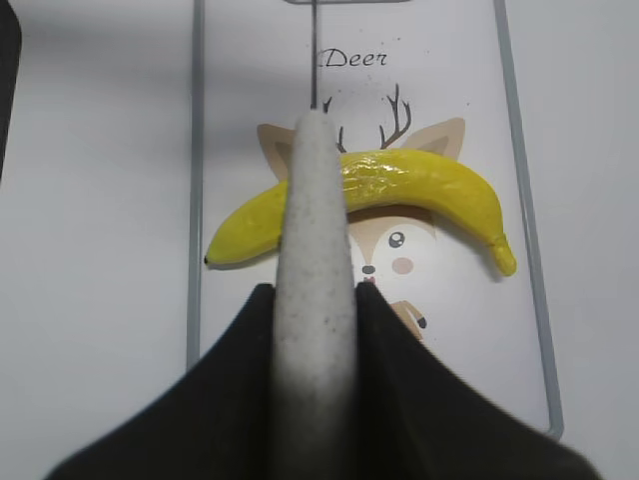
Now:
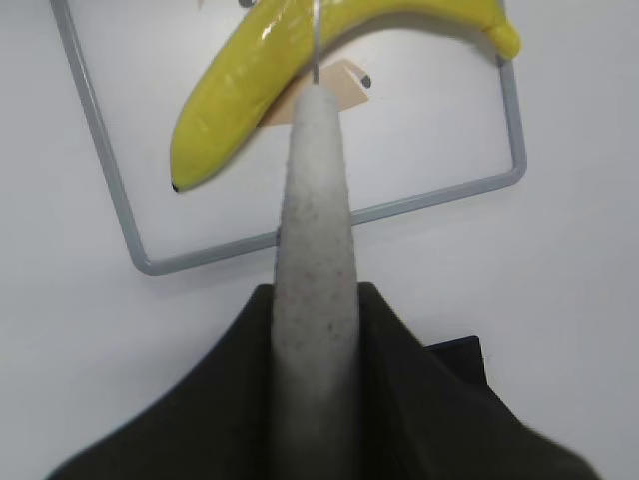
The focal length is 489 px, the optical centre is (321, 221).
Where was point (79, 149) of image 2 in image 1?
[171, 314]
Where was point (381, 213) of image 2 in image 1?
hidden
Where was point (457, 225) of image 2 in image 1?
hidden
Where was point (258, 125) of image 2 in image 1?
hidden
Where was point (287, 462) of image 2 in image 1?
on the gripper
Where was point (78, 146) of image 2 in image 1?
[171, 311]
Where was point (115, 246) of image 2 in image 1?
hidden
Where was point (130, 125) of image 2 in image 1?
[219, 303]
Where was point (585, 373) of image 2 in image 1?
out of view
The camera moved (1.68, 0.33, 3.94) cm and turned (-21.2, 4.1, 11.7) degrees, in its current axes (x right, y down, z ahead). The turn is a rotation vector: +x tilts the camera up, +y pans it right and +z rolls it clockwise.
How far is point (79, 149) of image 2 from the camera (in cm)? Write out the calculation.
In image 1: (171, 314)
Lens distortion: small
Corrected for the turn = (171, 314) rotated by (21.2, -4.1, -11.7) degrees = (138, 165)
Disparity in x = 138 - 79 = 59 px
Pixels from centre = 138 - 321 = -183 px
Depth = (focal length * move right - pixels from centre * move ahead) / disparity = (489 * 1.68 - (-183) * 3.94) / 59 = (821.52 - (-721.02)) / 59 = 1542.54 / 59 = 26.1 cm
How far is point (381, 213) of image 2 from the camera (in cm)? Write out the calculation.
In image 1: hidden, so can't triangulate
Depth ≈ 27.9 cm
